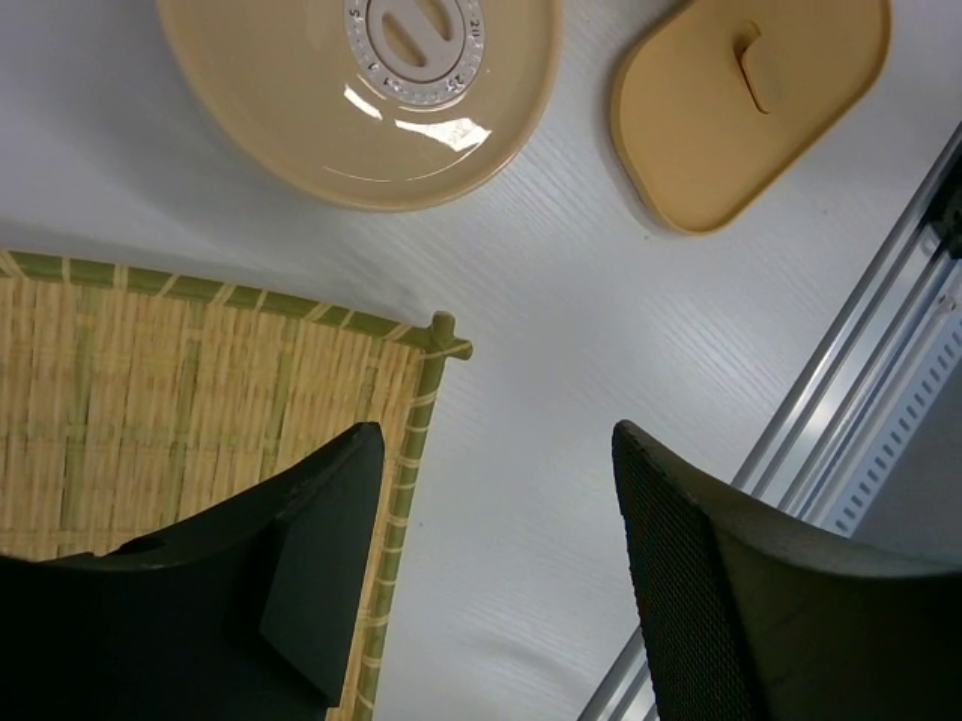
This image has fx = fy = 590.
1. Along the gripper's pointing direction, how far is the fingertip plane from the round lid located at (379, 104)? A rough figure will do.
9 centimeters
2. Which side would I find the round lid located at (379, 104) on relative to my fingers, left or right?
Left
